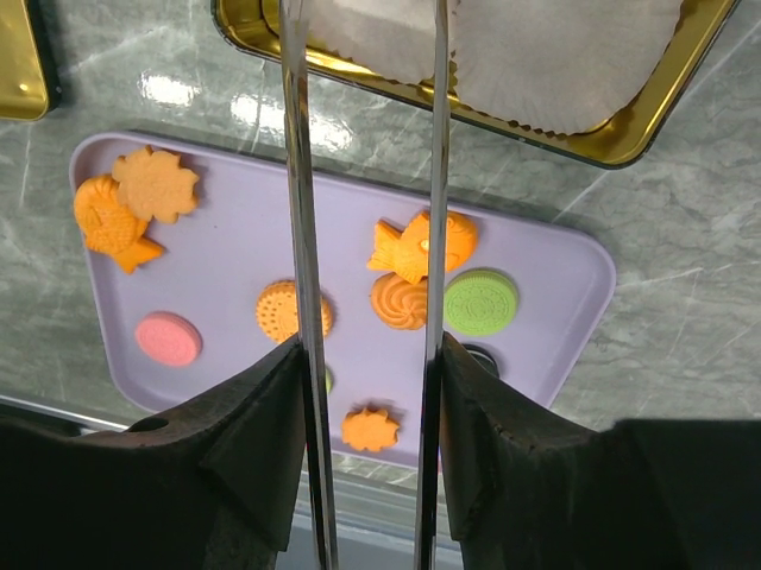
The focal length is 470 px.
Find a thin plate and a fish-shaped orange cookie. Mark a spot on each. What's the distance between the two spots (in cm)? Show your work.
Thin plate: pixel (228, 249), depth ~ 28.1 cm
Fish-shaped orange cookie: pixel (109, 226), depth ~ 26.1 cm
Difference across the image ~ 6.2 cm
Depth difference = 28.1 - 26.1 = 2.0 cm
Straight-line distance = sqrt(difference across the image**2 + depth difference**2) = sqrt(6.2**2 + 2.0**2) = 6.5 cm
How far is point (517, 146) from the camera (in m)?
0.234
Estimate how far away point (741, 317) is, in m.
0.274
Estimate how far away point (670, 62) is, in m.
0.179
